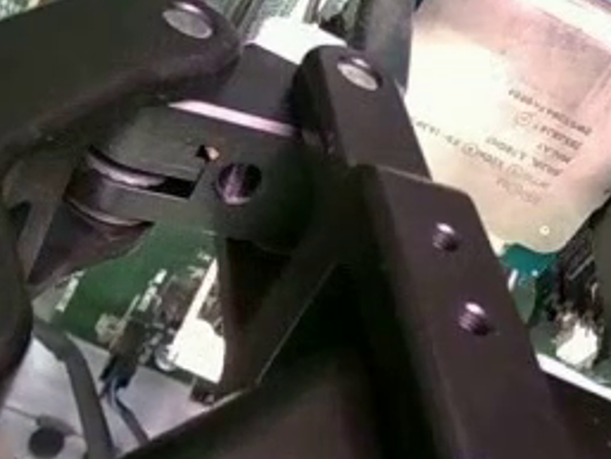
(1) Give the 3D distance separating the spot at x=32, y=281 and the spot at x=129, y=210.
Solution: about 0.5 in
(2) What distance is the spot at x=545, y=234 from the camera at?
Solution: about 6.3 in
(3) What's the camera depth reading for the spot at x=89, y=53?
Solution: about 3.8 in
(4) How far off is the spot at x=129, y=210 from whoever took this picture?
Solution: about 4.3 in
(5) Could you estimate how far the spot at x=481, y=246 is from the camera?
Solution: about 3.5 in
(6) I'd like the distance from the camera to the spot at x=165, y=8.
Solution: about 4.3 in
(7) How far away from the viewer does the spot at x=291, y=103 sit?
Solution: about 4.5 in
